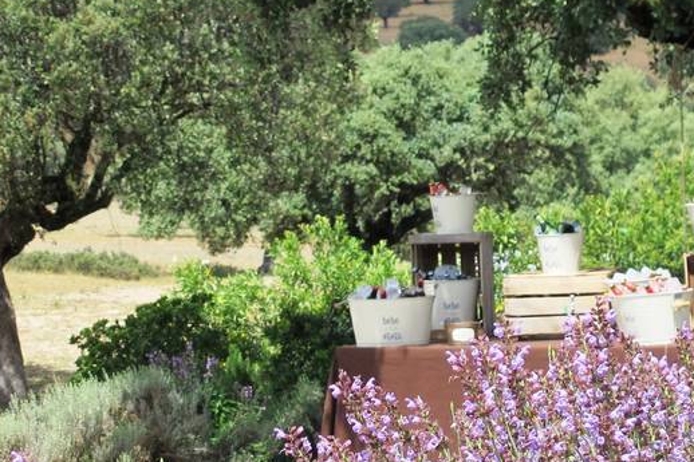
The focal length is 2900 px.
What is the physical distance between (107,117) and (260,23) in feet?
35.7

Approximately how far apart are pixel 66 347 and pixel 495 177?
44.2 feet

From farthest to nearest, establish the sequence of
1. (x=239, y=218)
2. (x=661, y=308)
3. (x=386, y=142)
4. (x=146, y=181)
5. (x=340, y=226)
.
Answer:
1. (x=386, y=142)
2. (x=239, y=218)
3. (x=146, y=181)
4. (x=340, y=226)
5. (x=661, y=308)

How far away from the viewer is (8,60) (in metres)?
30.2

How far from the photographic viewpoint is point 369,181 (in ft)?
184

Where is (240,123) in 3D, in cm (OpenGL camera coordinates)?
(-116, 117, -3160)

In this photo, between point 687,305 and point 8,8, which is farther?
point 8,8

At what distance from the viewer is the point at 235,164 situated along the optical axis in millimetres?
32701

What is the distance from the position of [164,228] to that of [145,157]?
20929 mm

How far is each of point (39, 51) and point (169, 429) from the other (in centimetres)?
1445

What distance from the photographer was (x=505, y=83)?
910 inches

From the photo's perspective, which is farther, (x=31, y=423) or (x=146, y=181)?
(x=146, y=181)

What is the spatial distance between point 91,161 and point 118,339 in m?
10.4

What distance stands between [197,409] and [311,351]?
11.8ft

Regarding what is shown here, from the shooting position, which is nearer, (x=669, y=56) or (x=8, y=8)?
(x=669, y=56)

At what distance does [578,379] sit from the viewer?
685 centimetres

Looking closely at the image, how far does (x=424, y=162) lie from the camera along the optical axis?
183 ft

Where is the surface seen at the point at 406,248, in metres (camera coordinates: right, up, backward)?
(1.03, -0.30, -50.37)

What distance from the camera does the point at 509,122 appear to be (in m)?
57.7

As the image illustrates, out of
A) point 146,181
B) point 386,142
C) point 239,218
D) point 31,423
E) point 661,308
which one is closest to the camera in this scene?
point 661,308

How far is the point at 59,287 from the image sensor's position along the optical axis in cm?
6901

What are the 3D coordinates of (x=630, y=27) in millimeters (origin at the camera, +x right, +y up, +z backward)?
(1962, 1410, -20107)

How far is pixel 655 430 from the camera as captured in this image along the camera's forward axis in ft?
21.4
